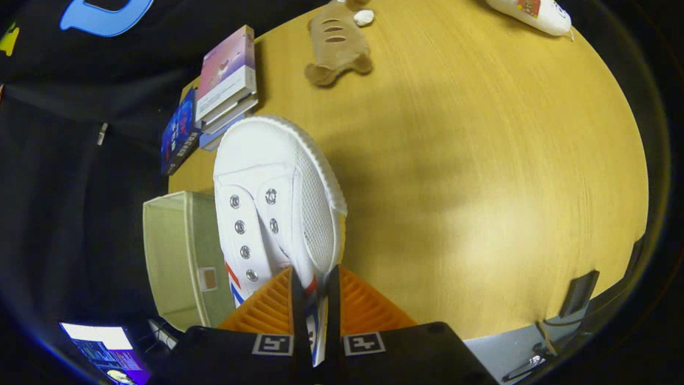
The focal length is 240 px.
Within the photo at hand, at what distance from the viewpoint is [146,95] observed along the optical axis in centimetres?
71.1

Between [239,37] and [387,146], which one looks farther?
[239,37]

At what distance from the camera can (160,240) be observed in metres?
0.375

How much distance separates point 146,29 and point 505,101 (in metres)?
0.900

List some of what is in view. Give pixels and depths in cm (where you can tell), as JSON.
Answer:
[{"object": "pale green fabric storage box", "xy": [183, 257], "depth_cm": 41.9}, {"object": "lit screen", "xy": [109, 353]}, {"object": "white canvas shoe", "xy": [275, 194], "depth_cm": 13.2}, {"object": "wooden table", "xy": [490, 179], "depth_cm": 26.9}, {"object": "white pouch", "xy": [523, 1]}, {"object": "brown plush toy", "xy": [338, 42], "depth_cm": 32.7}]

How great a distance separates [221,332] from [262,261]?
0.072 m

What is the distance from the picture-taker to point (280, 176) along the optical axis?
13.0 centimetres

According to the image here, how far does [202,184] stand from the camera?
0.538m

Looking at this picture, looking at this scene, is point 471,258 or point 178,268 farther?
point 178,268

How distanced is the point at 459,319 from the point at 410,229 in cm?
17.5

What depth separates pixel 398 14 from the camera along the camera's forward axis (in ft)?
1.098

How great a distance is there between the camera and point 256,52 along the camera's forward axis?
0.517 m

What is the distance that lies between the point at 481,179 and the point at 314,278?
0.254 metres

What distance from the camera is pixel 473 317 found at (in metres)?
0.259

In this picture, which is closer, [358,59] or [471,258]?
[471,258]

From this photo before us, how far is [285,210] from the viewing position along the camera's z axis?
0.129 metres

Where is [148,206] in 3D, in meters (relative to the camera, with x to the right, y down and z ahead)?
(-0.372, 0.042, 0.361)

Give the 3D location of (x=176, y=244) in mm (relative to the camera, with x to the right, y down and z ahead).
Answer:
(-339, 134, 409)
